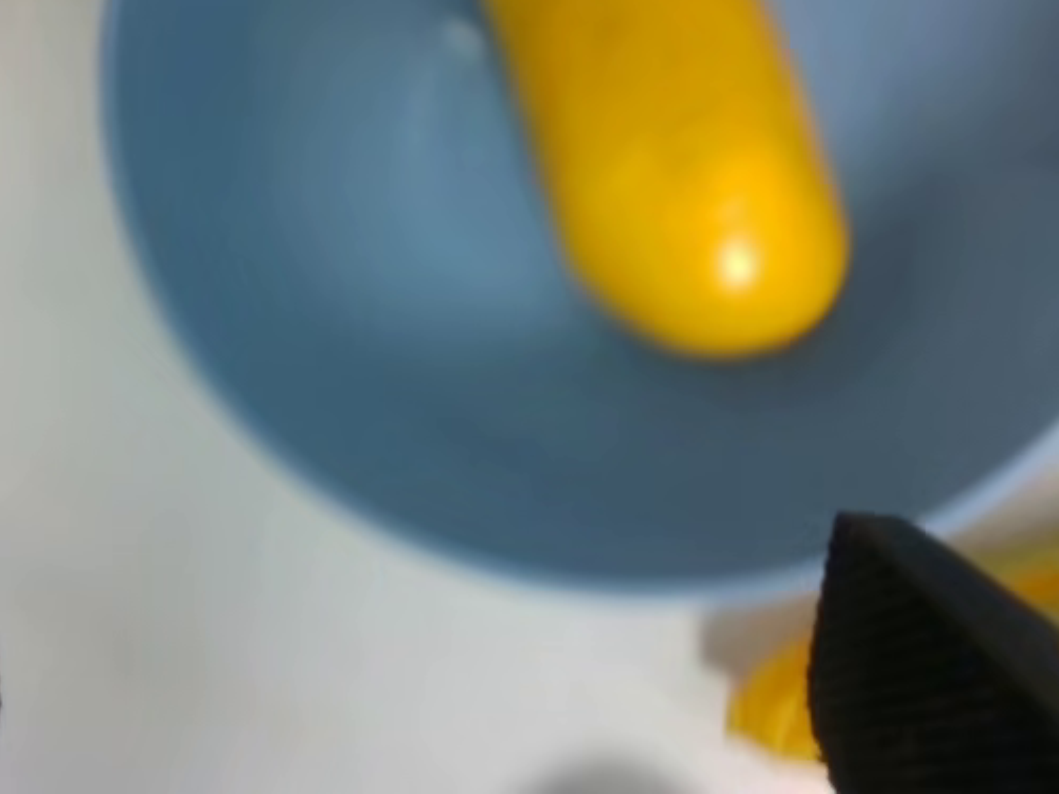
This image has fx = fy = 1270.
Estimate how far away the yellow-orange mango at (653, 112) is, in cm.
24.6
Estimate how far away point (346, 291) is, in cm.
28.6
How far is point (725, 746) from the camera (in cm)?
29.7
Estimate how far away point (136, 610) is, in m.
0.342
